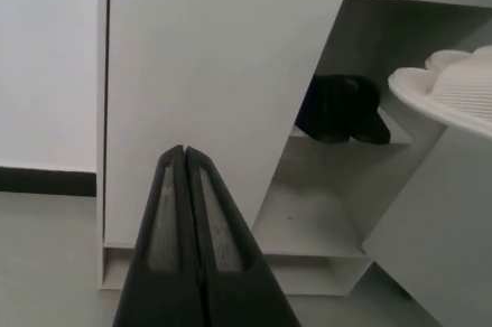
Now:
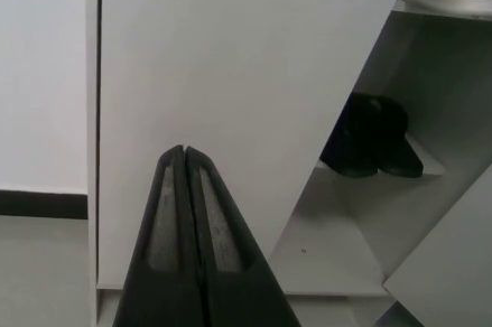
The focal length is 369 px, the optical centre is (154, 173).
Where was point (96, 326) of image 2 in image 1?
[103, 285]
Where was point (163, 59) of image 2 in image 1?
[161, 34]
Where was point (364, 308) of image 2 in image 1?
[344, 270]
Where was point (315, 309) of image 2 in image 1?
[302, 273]
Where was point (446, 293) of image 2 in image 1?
[412, 247]
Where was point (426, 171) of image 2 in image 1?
[394, 140]
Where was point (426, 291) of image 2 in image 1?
[396, 247]
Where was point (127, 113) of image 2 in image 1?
[132, 80]
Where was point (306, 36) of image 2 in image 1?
[277, 14]
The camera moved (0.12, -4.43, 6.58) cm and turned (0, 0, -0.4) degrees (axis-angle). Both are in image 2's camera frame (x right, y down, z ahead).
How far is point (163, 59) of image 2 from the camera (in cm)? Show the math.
In image 1: (161, 34)
Lens distortion: small
Corrected for the turn = (161, 34) rotated by (0, 0, 0.4) degrees = (162, 34)
Shift in y = 34 - 59 = -25 px
Pixels from centre = 34 - 173 = -139 px
Depth = (focal length * move down - pixels from centre * move ahead) / shift = (369 * (-4.43) - (-139) * 6.58) / (-25) = (-1634.67 - (-914.62)) / (-25) = -720.05 / (-25) = 28.8 cm
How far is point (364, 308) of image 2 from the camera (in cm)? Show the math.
In image 1: (344, 270)
Lens distortion: small
Corrected for the turn = (344, 270) rotated by (0, 0, 0.4) degrees = (343, 271)
Shift in y = 271 - 308 = -37 px
Pixels from centre = 271 - 173 = 98 px
Depth = (focal length * move down - pixels from centre * move ahead) / shift = (369 * (-4.43) - 98 * 6.58) / (-37) = (-1634.67 - 644.84) / (-37) = -2279.51 / (-37) = 61.6 cm
